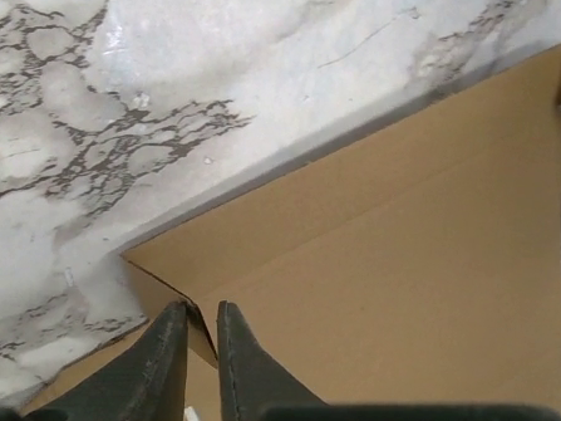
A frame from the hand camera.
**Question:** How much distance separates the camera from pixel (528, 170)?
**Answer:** approx. 0.259 meters

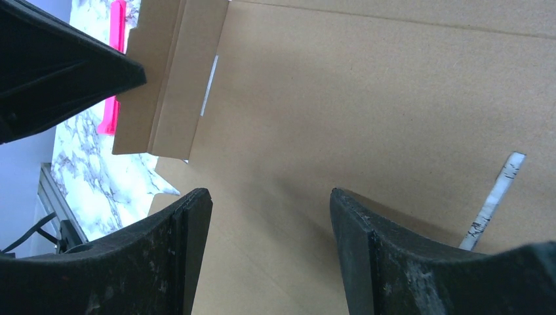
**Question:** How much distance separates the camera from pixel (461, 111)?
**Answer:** approx. 0.118 meters

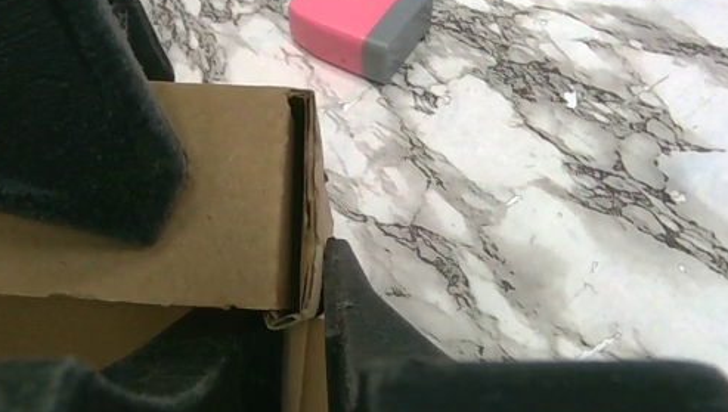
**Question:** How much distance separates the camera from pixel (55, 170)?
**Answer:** approx. 0.070 meters

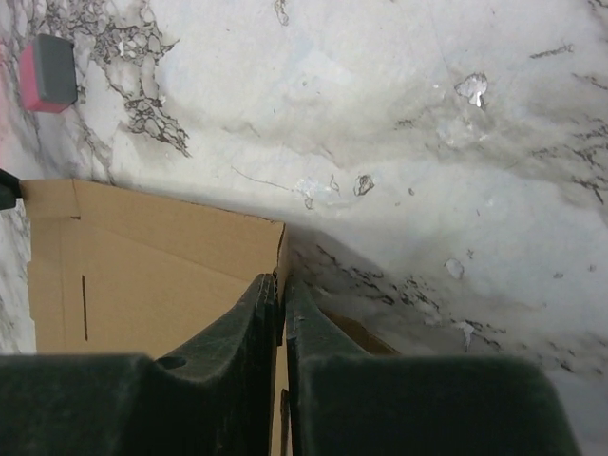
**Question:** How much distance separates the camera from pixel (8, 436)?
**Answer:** approx. 0.029 meters

